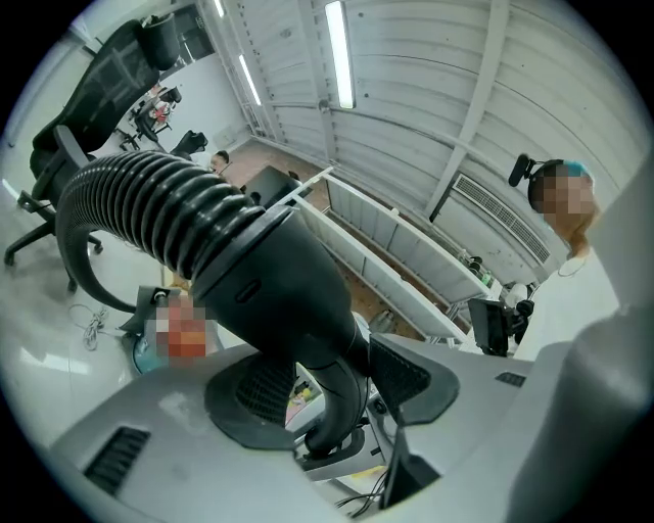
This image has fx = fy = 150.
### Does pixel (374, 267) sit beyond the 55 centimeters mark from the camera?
yes

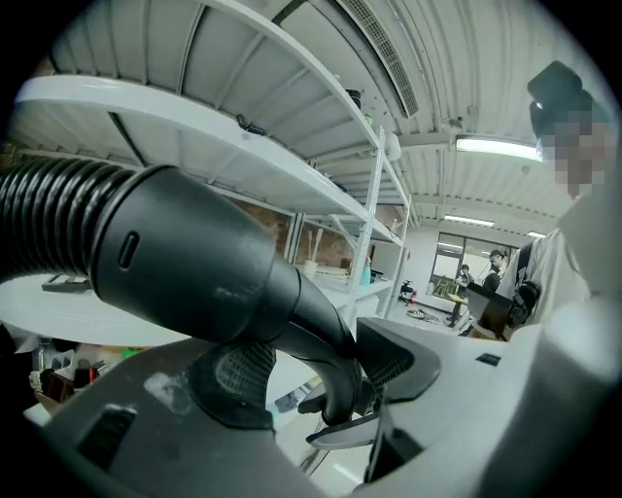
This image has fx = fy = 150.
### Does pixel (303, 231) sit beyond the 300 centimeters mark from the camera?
no

